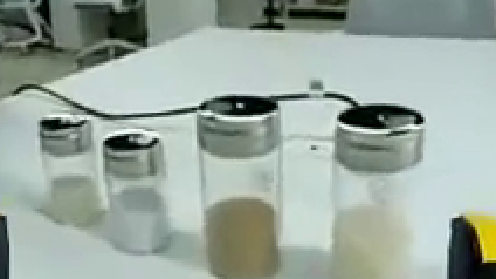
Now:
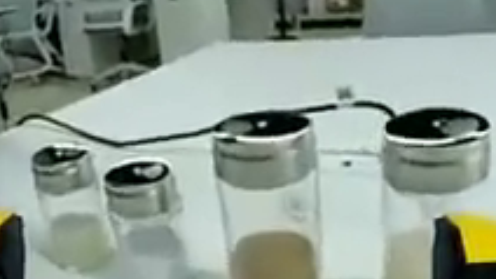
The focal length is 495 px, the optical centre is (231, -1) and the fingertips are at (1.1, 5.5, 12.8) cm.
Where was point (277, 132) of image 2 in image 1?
[251, 112]
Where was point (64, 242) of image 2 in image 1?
[62, 200]
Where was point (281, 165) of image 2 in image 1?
[253, 141]
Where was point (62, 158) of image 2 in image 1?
[65, 125]
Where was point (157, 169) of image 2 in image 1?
[148, 139]
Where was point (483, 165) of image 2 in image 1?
[417, 152]
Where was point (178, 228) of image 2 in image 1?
[162, 192]
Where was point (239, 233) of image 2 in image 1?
[215, 198]
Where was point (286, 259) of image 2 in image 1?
[252, 222]
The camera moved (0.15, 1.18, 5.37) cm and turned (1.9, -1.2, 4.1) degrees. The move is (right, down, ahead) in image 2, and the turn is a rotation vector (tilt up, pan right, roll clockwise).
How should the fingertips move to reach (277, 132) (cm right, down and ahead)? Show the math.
Match in image 1: (251, 112)
Lens distortion: small
With the camera's turn undone = (251, 112) rotated by (-1.9, 1.2, -4.1) degrees = (270, 127)
Parallax in x = 270 − 277 = -7 px, too small to triangulate
Depth by eye ≈ 24.3 cm
Right of the camera ≈ 2.3 cm
Down from the camera ≈ 6.7 cm
From the fingertips = (right, down, depth) − fingertips = (2.3, 6.7, 24.3) − (1.1, 5.5, 12.8) = (1.2, 1.2, 11.5) cm
Between the fingers? no
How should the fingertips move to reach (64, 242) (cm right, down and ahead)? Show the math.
Match in image 1: (62, 200)
Lens distortion: too large to triangulate
Depth by eye ≈ 31.3 cm
Right of the camera ≈ -12.1 cm
Down from the camera ≈ 17.6 cm
From the fingertips = (right, down, depth) − fingertips = (-12.1, 17.6, 31.3) − (1.1, 5.5, 12.8) = (-13.2, 12.1, 18.5) cm
Between the fingers? no
